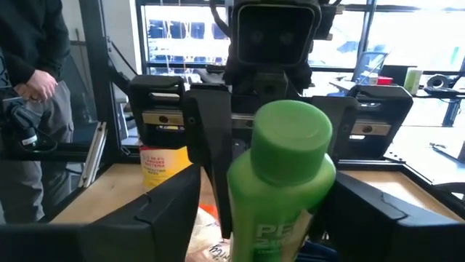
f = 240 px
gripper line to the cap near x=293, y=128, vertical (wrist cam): 3.3 centimetres up
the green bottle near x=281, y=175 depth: 6.8 centimetres
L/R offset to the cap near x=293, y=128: 0.6 centimetres right
